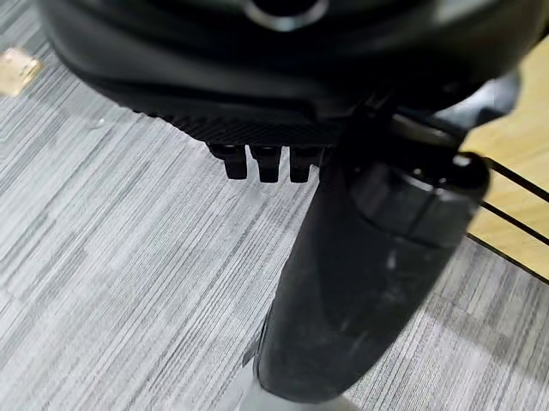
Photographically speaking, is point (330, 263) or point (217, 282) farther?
point (217, 282)

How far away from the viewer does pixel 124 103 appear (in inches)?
2.55

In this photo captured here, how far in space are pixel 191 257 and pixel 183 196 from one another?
15.0cm

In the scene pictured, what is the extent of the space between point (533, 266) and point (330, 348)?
0.746 m

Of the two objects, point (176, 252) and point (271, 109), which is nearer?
point (271, 109)

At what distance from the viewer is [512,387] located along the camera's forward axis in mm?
584

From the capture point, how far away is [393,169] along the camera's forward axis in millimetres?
49

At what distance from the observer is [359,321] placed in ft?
0.223

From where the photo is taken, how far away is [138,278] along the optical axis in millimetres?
588

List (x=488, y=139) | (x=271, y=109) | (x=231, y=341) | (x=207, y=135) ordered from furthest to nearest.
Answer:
(x=231, y=341)
(x=488, y=139)
(x=207, y=135)
(x=271, y=109)

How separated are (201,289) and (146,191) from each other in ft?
0.901

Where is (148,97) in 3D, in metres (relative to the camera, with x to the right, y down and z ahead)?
(-0.032, -0.028, 0.061)

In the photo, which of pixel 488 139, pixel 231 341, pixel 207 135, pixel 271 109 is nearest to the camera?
pixel 271 109

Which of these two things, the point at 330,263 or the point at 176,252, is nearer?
the point at 330,263

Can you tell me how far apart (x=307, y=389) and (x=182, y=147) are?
0.676 m

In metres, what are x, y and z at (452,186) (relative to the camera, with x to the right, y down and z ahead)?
(0.030, -0.006, 0.047)

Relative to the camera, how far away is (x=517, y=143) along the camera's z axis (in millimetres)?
335

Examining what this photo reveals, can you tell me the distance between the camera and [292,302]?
7.8 cm

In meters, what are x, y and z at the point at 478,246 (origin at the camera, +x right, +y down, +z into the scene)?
(0.476, 0.074, 0.650)

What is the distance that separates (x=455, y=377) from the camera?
582mm

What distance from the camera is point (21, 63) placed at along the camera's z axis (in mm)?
689

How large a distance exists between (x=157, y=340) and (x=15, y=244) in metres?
0.399

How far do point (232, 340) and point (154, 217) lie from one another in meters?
0.336
